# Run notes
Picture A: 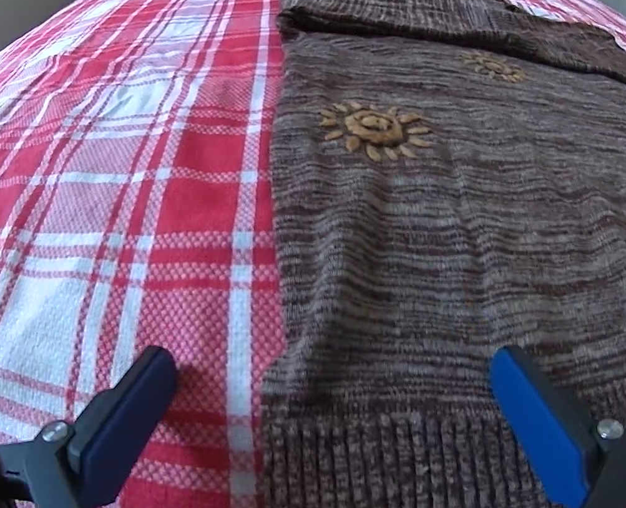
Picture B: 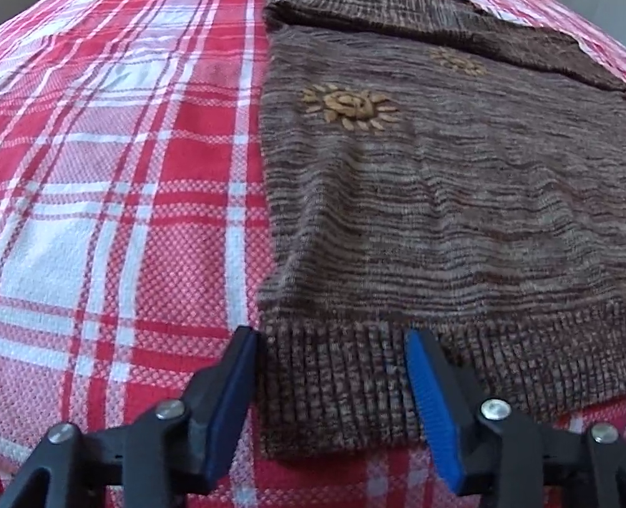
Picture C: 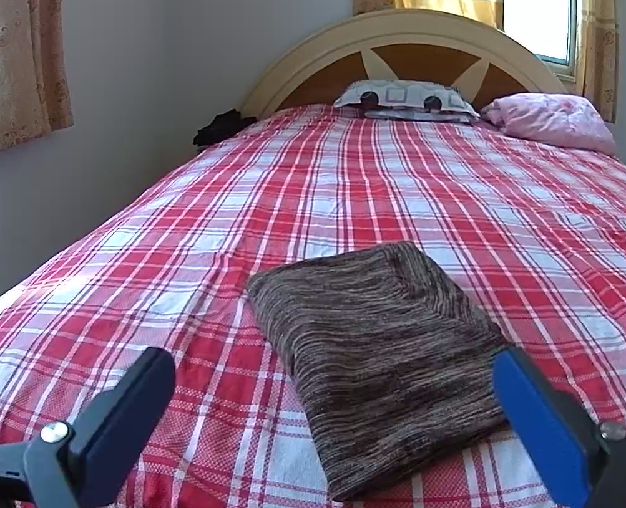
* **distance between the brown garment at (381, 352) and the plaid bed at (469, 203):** 465 mm.
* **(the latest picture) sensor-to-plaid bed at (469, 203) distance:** 637 mm.
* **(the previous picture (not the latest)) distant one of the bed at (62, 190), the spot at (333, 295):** The bed at (62, 190).
